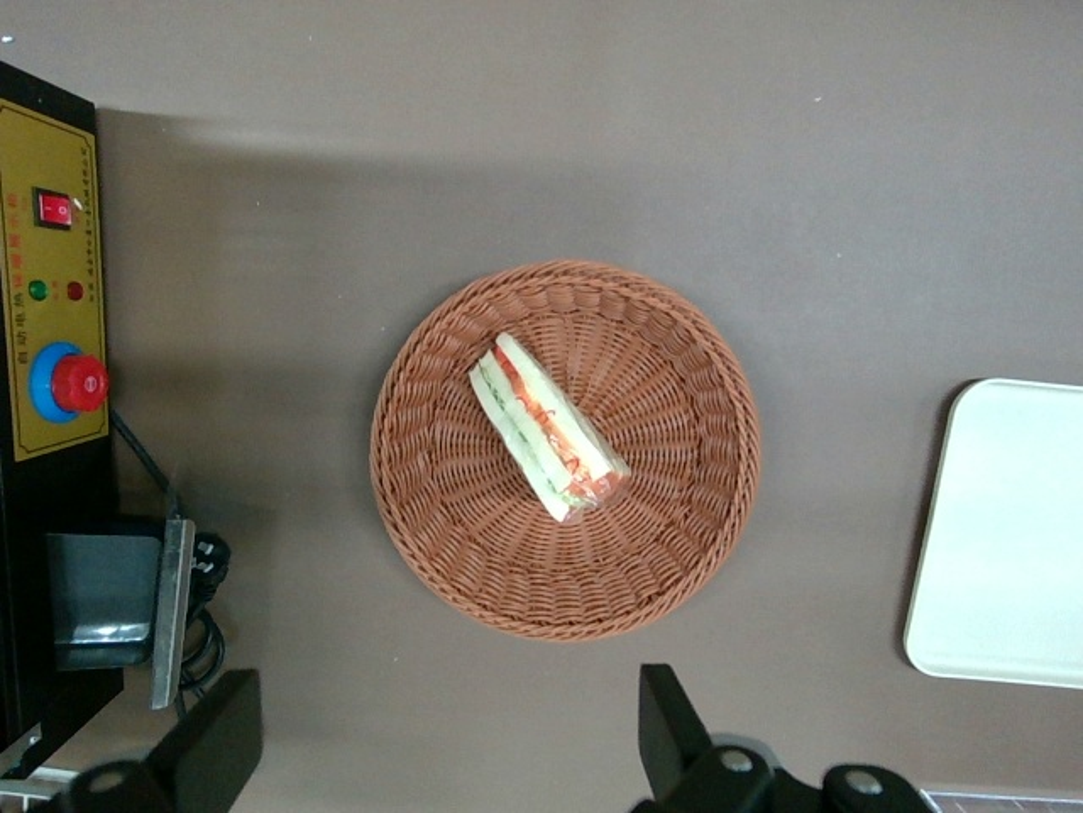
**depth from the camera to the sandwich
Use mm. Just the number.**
447

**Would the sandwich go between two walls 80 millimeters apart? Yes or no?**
Yes.

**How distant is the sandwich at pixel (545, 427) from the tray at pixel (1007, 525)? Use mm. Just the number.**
422

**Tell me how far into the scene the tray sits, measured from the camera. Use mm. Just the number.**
561

